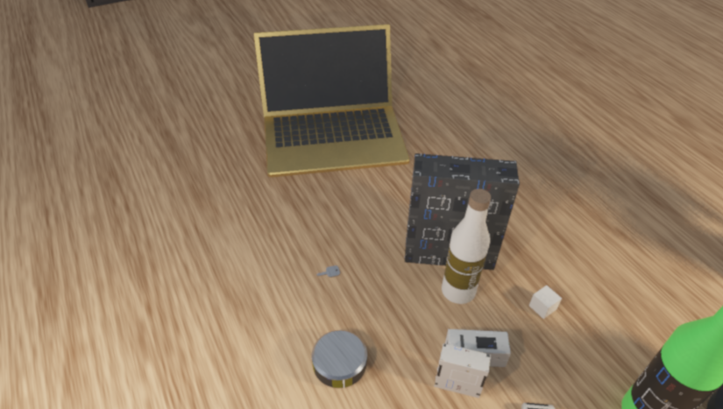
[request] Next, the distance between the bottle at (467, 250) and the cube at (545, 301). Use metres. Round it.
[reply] roughly 0.18 metres
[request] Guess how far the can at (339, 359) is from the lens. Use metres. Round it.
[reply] Around 0.84 metres.
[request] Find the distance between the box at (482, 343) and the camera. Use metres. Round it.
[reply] Its depth is about 0.85 metres.
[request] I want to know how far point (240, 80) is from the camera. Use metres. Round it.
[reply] 1.43 metres.
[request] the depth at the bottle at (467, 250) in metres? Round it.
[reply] 0.85 metres or so.
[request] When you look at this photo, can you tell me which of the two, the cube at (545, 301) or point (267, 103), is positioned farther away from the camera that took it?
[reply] It would be point (267, 103).
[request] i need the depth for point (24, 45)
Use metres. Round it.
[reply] Point (24, 45) sits about 1.53 metres away.
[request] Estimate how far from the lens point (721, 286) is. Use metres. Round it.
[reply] Roughly 0.98 metres from the viewpoint.
